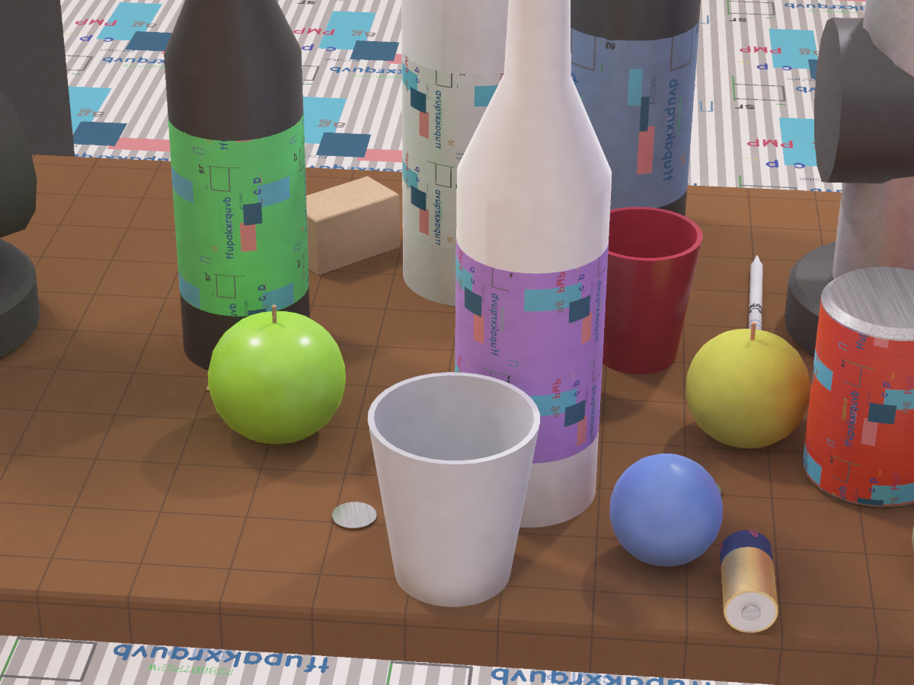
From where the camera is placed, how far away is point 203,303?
1.176 meters

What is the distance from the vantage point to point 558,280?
993 mm

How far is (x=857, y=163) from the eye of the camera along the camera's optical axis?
1142 millimetres

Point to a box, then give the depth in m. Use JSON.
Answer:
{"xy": [351, 224], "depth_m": 1.300}

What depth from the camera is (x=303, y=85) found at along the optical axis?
3373 mm

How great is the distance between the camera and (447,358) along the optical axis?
3.979 feet

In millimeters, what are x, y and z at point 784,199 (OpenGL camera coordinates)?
(224, 98, -1402)

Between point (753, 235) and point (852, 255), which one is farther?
point (753, 235)

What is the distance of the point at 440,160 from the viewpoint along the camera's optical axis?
1.222 metres

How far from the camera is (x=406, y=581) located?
100.9cm

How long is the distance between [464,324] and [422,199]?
23.2cm

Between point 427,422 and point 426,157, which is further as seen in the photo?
point 426,157

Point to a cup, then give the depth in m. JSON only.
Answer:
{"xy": [647, 287], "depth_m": 1.161}

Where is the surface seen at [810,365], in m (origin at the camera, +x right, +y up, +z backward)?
(0.209, -0.014, -1.209)

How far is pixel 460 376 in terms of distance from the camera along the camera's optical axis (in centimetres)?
101.8

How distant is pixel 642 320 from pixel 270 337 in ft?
0.726

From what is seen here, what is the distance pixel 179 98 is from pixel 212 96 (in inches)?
0.92

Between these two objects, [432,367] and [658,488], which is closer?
[658,488]

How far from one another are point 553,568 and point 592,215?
0.598ft
